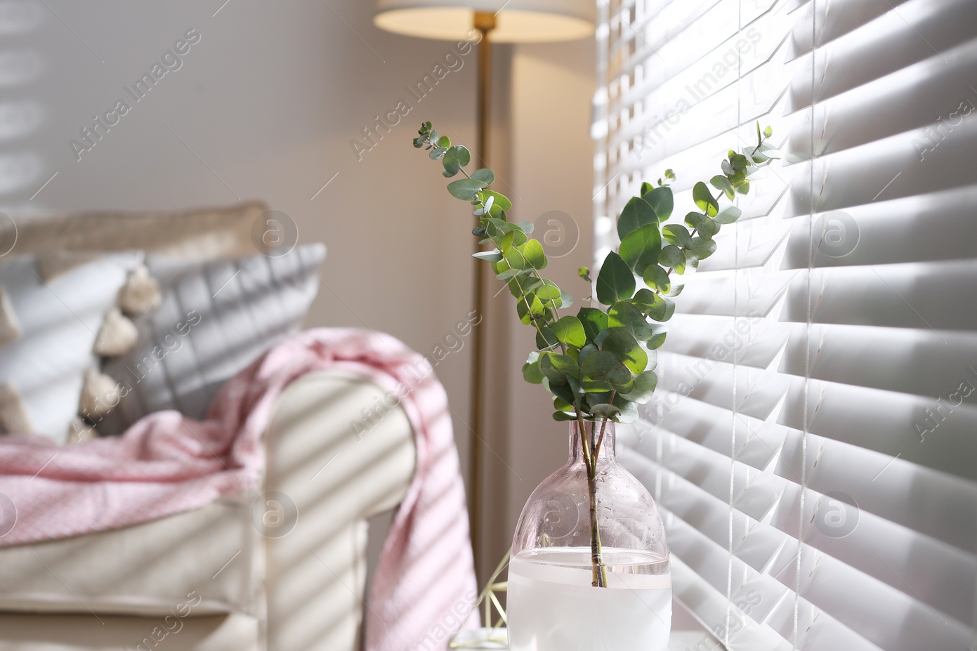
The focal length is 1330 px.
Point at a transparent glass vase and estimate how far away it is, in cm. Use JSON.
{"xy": [587, 597], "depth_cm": 104.0}
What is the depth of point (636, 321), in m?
1.062
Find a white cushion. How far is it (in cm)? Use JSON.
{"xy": [14, 347], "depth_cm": 212.7}
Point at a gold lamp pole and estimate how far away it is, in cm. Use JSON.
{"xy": [480, 293], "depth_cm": 254.0}
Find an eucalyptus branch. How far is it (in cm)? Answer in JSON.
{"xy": [626, 311], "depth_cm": 106.5}
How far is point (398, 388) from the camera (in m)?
1.800
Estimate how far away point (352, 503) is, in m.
1.754
